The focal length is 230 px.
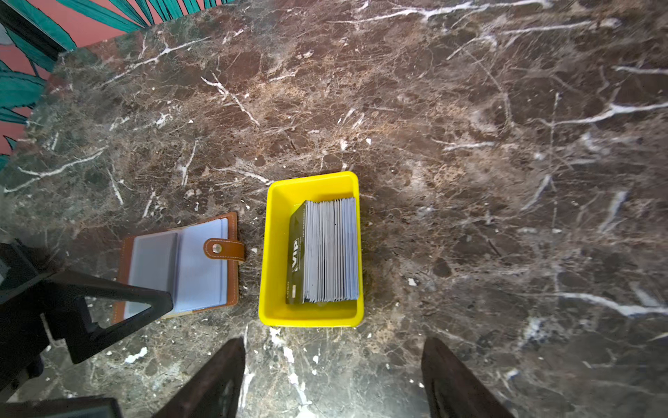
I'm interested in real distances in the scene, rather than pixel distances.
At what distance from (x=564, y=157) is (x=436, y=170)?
0.374 feet

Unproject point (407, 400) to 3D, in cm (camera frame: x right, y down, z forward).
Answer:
(6.5, 14.6, 19.9)

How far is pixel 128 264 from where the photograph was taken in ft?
0.977

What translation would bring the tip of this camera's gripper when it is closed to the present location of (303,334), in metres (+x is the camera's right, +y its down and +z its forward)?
(-0.027, 0.060, 0.142)

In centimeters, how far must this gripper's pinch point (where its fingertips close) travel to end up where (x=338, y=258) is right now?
11.2

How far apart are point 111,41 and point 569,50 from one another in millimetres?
825

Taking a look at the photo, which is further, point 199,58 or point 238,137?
point 199,58

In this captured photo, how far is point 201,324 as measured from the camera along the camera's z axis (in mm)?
268

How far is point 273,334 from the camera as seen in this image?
24.4cm

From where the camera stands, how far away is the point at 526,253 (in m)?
0.209

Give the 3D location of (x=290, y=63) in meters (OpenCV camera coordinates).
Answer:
(-0.063, -0.218, 0.358)

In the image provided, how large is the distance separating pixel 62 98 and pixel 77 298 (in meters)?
0.592

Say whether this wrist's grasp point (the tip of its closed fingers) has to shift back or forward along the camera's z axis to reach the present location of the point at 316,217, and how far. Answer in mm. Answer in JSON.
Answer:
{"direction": "forward", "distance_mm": 129}

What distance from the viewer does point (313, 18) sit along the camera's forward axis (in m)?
0.375

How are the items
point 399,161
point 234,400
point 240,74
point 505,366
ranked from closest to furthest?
point 234,400 < point 505,366 < point 399,161 < point 240,74

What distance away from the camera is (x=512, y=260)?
0.210 metres

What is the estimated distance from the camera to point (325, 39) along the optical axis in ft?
1.159

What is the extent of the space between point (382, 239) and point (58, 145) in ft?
2.094

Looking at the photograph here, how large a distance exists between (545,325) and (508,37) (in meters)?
0.296

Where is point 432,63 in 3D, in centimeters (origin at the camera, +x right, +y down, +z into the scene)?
(12.6, -17.9, 29.2)

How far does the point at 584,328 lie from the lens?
0.605ft

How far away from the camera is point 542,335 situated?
0.622 ft

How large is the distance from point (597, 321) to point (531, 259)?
0.058 meters

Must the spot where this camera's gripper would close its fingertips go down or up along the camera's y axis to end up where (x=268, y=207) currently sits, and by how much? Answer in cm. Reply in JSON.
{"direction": "up", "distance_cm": 6.0}

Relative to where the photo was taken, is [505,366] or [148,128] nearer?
[505,366]

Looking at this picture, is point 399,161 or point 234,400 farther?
point 399,161

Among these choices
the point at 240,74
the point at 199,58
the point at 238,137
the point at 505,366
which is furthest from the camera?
the point at 199,58
